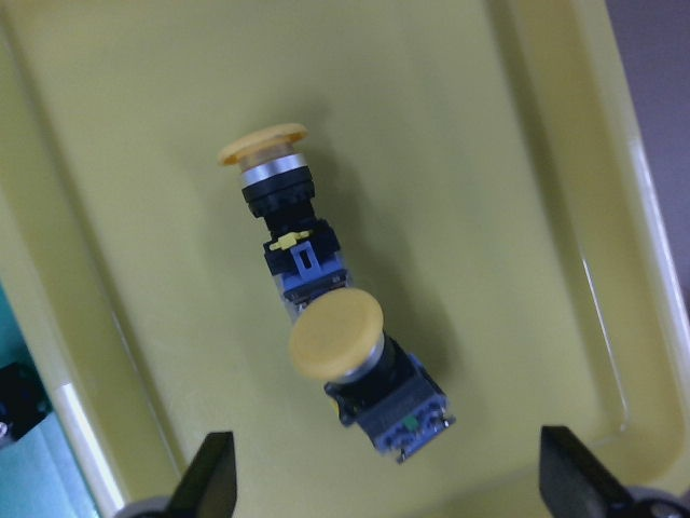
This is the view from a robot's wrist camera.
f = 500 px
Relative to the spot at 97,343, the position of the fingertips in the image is lower.
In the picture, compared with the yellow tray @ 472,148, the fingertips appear lower.
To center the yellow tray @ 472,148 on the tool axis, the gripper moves 4.7 cm to the right and 10.1 cm up.
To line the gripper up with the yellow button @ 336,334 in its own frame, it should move 1.6 cm to the left and 2.8 cm up.
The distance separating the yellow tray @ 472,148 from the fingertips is 14.1 cm.
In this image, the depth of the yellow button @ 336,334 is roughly 18.0 cm.
